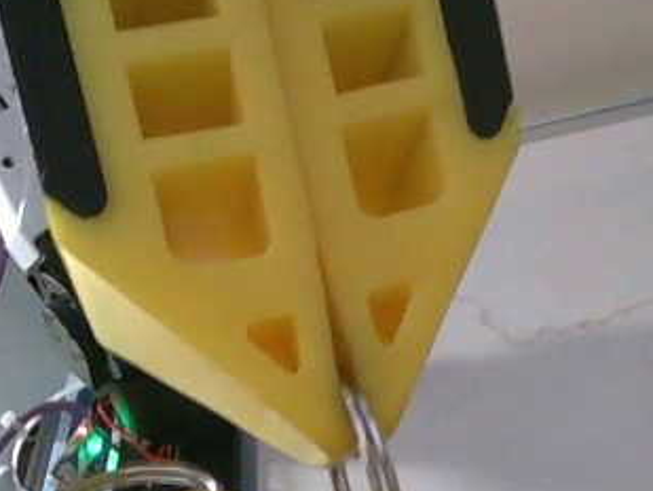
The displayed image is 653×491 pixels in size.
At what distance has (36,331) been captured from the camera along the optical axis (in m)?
0.589

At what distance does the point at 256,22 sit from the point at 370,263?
1.06 inches

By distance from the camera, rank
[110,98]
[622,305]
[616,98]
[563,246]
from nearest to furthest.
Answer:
[110,98] → [622,305] → [563,246] → [616,98]

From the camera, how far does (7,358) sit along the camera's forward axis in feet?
1.873

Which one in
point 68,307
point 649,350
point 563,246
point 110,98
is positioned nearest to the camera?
point 110,98

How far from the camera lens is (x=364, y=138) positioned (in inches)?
3.49

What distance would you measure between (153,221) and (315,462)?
0.031 metres

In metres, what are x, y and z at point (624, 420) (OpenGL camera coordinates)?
(0.150, -0.088, -0.415)

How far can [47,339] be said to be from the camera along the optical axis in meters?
0.577

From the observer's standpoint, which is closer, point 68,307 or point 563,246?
point 68,307

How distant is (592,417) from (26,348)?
380mm

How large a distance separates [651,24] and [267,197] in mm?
699

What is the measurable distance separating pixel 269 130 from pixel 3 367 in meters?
0.537

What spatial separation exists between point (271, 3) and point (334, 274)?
28mm

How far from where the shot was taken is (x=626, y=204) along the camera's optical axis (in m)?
0.549

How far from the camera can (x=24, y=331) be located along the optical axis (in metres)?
0.593

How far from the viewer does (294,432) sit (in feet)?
0.279

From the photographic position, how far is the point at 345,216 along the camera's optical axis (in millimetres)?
86

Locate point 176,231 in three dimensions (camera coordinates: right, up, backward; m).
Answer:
(-0.016, 0.001, -0.086)

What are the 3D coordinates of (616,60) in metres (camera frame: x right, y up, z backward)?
(0.249, 0.159, -0.717)

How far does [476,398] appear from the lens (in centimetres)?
44.8

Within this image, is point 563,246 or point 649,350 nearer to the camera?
point 649,350
